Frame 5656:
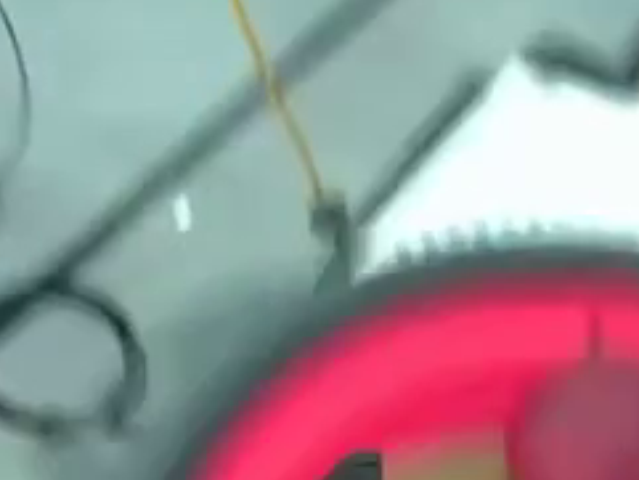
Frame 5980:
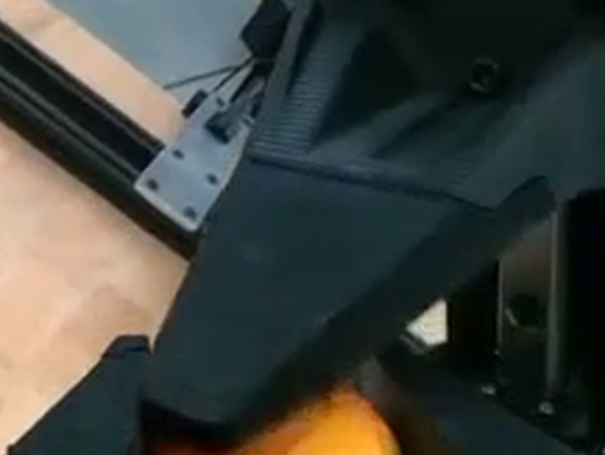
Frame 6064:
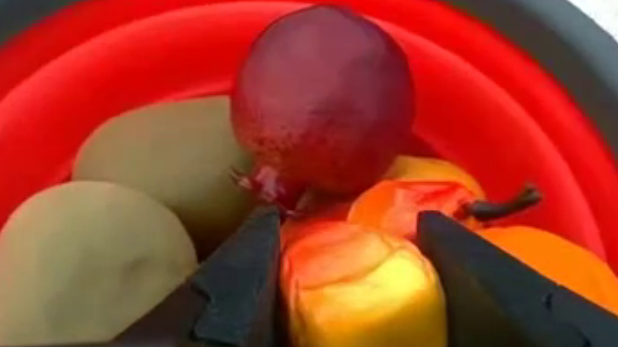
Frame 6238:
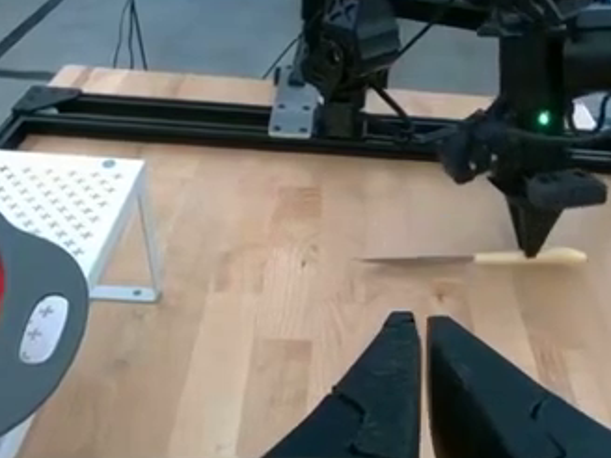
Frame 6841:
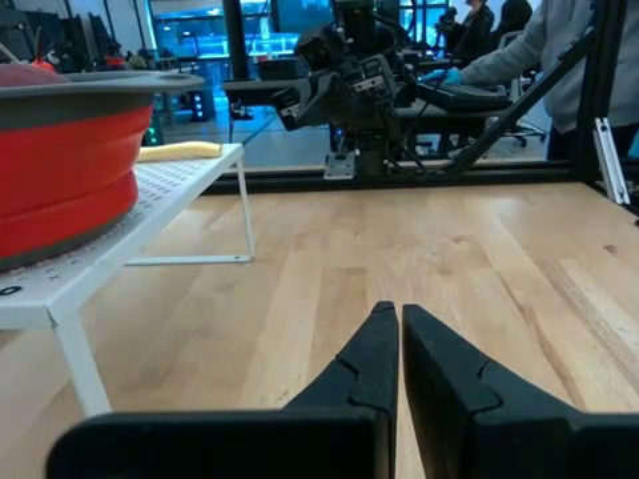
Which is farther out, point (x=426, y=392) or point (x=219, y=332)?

Point (x=219, y=332)

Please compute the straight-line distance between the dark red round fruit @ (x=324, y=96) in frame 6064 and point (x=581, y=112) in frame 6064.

72 millimeters

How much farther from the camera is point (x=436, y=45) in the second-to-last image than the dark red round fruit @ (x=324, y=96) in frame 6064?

2734 millimeters

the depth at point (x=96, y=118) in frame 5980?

609 millimeters

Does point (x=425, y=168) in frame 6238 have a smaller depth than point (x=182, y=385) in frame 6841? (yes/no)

No

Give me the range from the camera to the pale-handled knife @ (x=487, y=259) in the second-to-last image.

581 millimeters

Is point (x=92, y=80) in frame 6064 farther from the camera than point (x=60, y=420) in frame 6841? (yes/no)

No

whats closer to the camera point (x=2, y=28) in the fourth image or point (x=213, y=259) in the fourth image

Point (x=213, y=259) in the fourth image

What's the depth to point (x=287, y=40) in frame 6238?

2984 millimeters

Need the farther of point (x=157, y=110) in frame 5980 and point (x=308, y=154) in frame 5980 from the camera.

Point (x=157, y=110) in frame 5980

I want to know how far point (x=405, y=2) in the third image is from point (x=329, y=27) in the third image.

50 millimeters

